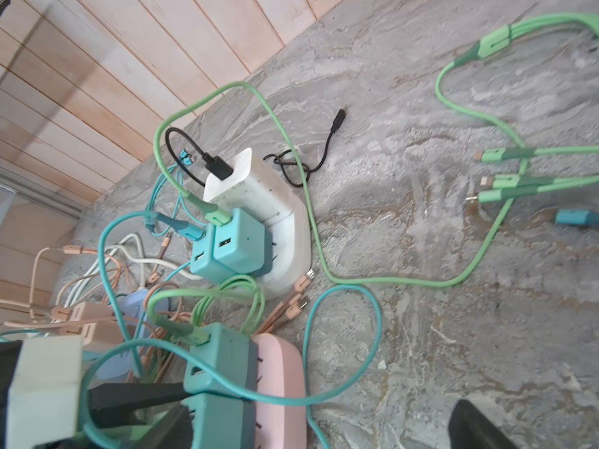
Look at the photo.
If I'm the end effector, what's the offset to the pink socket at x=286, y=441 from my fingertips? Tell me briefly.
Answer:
The move is 0.016 m left, 0.098 m down and 0.055 m forward.
